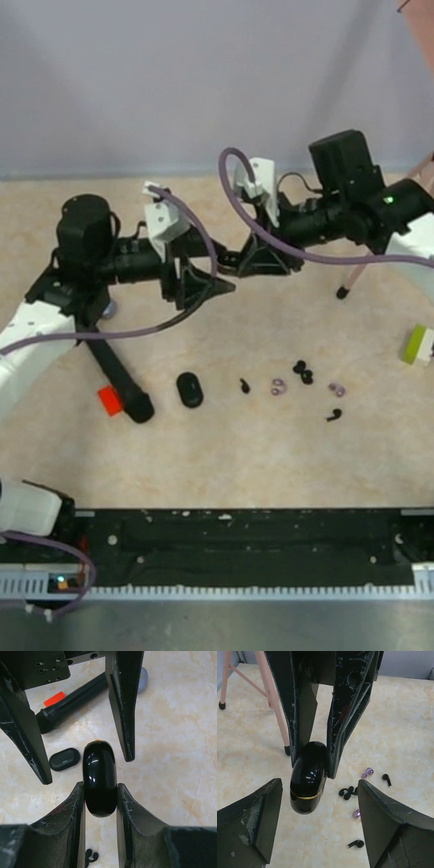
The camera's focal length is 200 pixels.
Question: Relative to my fingertips, how far to the side is the pink tripod leg near (274,705)? Answer in a sentence.
Answer: In the left-right direction, the pink tripod leg near (274,705) is displaced from the claw by 3.8 in to the left.

Question: How much more must the gripper move forward for its fingers to be level with the pink tripod leg near (274,705)? Answer in a sentence.
Answer: Measured along the approach axis, the fingertips are short of the pink tripod leg near (274,705) by 11.3 in.

